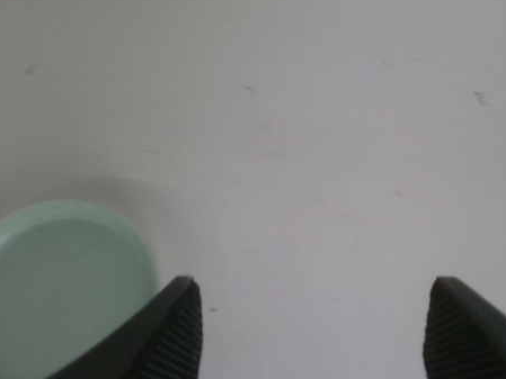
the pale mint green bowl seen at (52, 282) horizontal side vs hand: Left
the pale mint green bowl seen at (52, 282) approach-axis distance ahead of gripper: 28.2 cm
